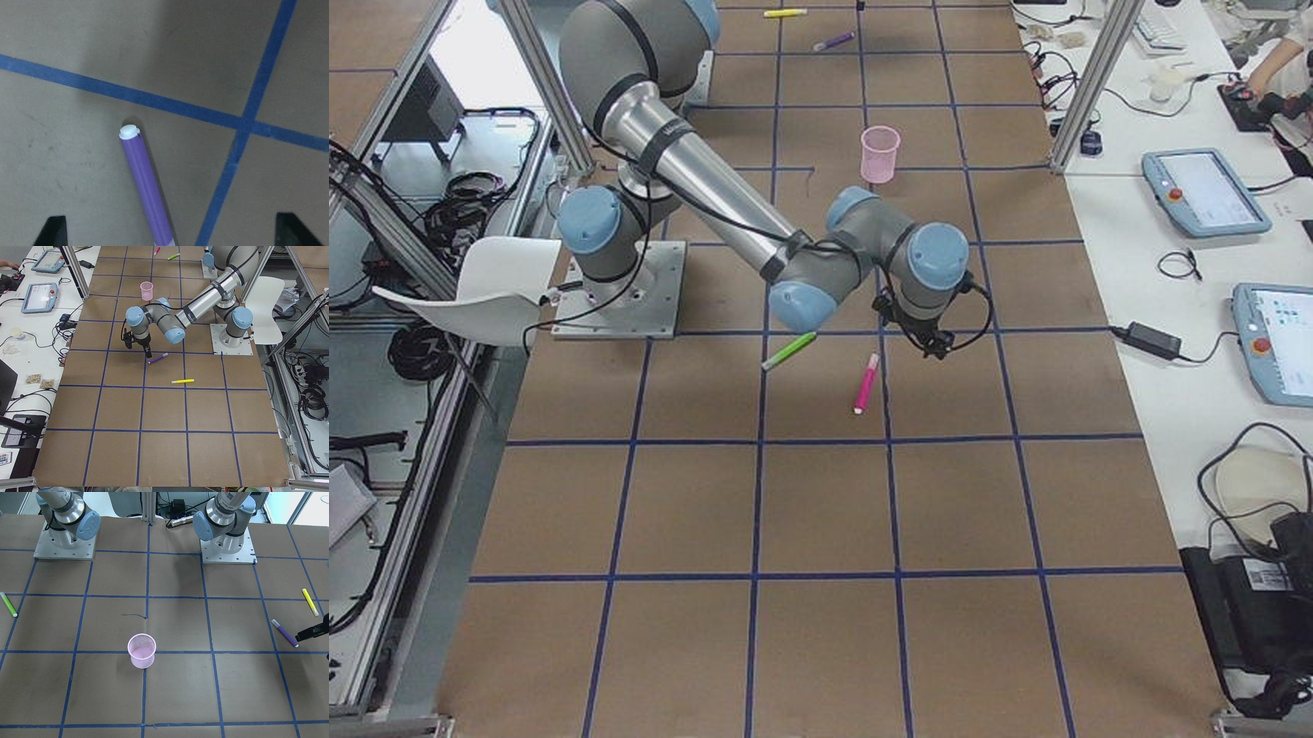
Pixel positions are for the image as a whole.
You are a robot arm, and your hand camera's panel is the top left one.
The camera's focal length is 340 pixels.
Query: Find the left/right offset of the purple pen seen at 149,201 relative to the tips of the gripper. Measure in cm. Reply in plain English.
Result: Best guess: 0.8cm left.
